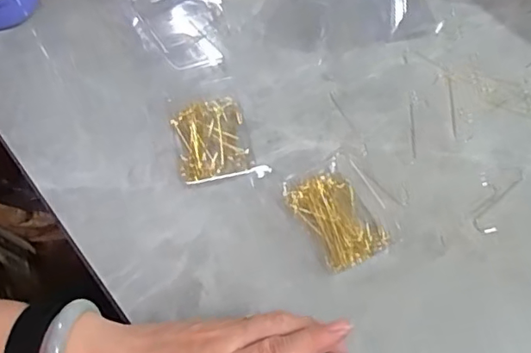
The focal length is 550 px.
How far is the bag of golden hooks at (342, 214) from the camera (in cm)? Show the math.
Edge pixels: (306, 173), (364, 261)
Actual span ≈ 7.6 cm
Span in pixels = √((364 − 306)² + (261 − 173)²) = 105 px
Distance = focal length × actual span ÷ span in pixels = 550 × 7.6 ÷ 105 = 39.8 cm
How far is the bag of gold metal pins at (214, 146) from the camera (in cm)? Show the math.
Edge pixels: (184, 183), (269, 166)
Actual span ≈ 6.7 cm
Span in pixels = √((269 − 184)² + (183 − 166)²) = 87 px
Distance = focal length × actual span ÷ span in pixels = 550 × 6.7 ÷ 87 = 42.4 cm
